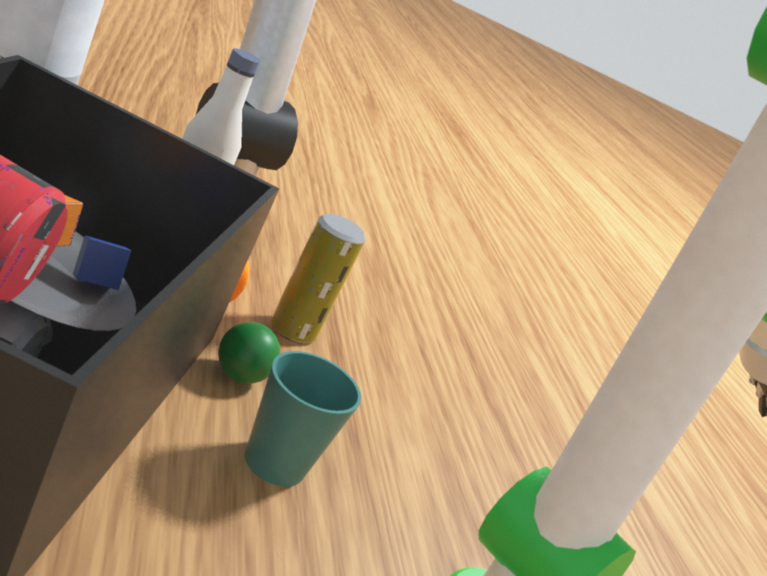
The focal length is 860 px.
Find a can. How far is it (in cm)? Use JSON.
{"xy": [317, 278], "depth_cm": 86.3}
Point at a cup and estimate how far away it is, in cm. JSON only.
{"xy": [296, 422], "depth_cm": 65.7}
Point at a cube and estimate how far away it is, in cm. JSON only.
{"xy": [101, 262], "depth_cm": 66.6}
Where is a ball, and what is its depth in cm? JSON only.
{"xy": [248, 352], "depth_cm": 76.2}
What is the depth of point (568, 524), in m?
0.55
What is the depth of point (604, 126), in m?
3.42
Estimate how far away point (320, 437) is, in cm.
67.0
